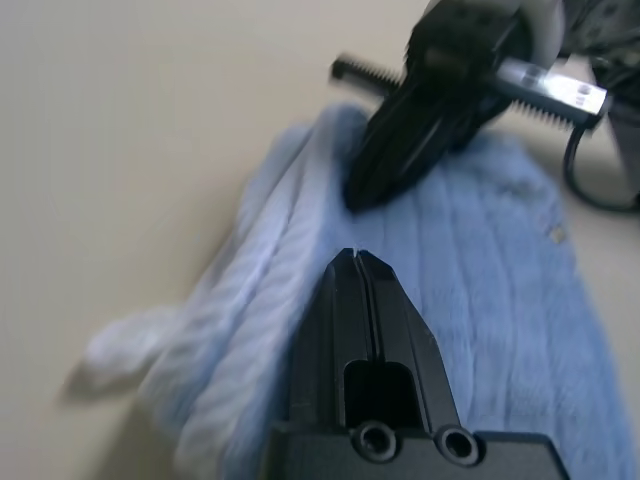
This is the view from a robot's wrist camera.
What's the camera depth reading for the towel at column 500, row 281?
Roughly 15.3 centimeters from the viewpoint.
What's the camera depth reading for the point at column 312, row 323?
Roughly 10.1 centimeters from the viewpoint.
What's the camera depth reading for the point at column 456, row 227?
Roughly 17.0 centimeters from the viewpoint.
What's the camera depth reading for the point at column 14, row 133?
Roughly 18.9 centimeters from the viewpoint.
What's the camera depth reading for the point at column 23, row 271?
Roughly 14.8 centimeters from the viewpoint.
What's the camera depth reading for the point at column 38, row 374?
Roughly 12.6 centimeters from the viewpoint.
